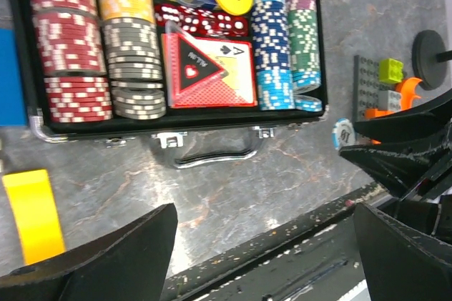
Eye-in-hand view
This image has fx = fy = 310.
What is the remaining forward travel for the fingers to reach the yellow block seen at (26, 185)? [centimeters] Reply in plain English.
That'd be 5.5 centimeters.
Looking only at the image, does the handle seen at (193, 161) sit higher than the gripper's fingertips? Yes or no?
Yes.
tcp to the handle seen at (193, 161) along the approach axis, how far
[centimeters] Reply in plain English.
12.6 centimeters in the pointing direction.
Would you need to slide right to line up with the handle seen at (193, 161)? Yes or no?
No.
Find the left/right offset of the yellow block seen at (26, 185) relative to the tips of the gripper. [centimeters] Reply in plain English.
Probably 17.4 centimeters to the left.
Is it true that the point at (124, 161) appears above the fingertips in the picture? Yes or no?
Yes.
